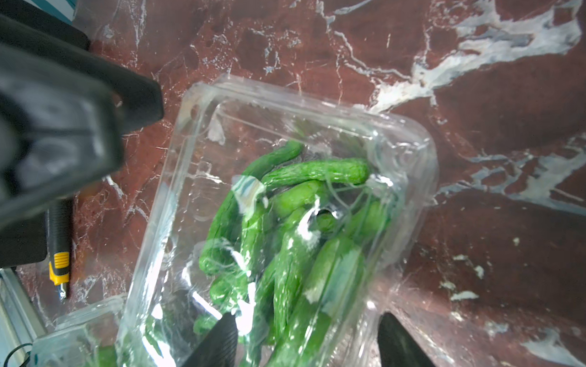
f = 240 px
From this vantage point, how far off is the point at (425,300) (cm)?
12.7cm

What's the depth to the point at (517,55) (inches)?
4.6in

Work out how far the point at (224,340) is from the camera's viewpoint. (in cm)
8.2cm

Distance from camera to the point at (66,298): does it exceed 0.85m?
no

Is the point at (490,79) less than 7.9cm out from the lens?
no

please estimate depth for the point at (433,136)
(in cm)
13.3cm

